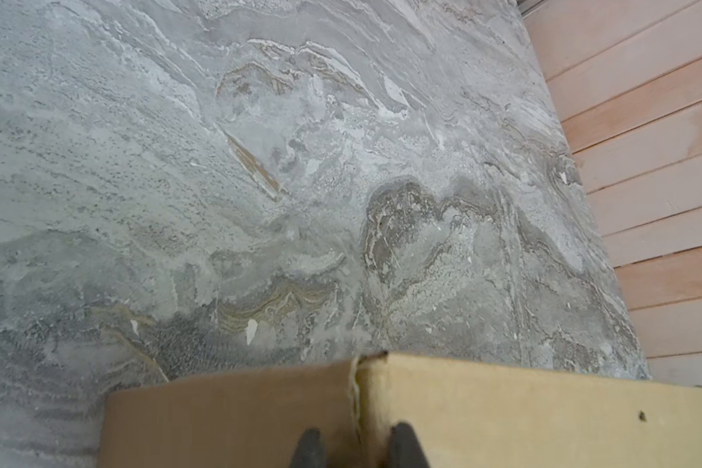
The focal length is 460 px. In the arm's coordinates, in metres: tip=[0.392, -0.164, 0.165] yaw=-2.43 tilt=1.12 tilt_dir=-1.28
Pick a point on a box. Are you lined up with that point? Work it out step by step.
Box: pixel (532, 449)
Where the gripper would land if lowered vertically: (264, 457)
Error right in the image ≈ 0.064 m
Error up in the image ≈ 0.001 m
Image right, in the arm's axes = (cos(yaw), sin(yaw)) = (cos(-2.43), sin(-2.43)) = (-0.757, -0.653)
Image up, in the arm's axes = (-sin(yaw), cos(yaw)) = (0.653, -0.757)
Move = error right × image right + error up × image up = 0.064 × (-0.757, -0.653) + 0.001 × (0.653, -0.757) = (-0.048, -0.043) m
New position = tip + move = (0.392, -0.164) + (-0.048, -0.043) = (0.344, -0.207) m
Length of the move = √((-0.048)² + (-0.043)²) = 0.064 m
Lined up (within 0.02 m)? 0.064 ≥ 0.02, so no
